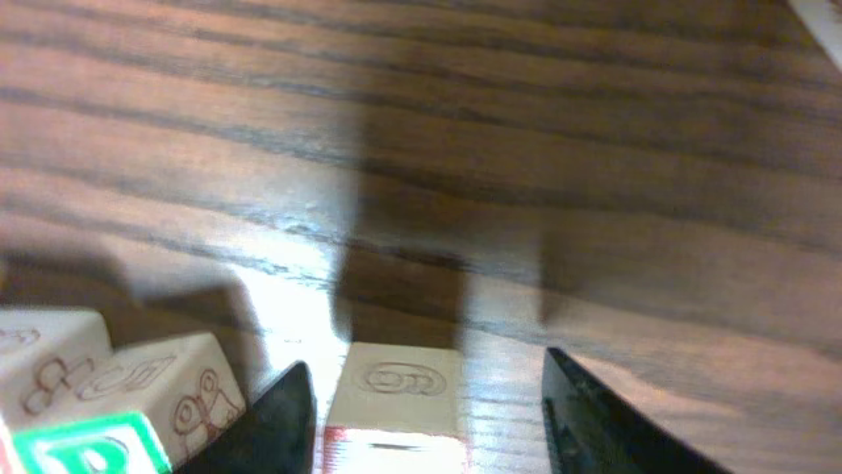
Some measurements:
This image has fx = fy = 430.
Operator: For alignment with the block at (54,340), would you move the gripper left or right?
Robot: left
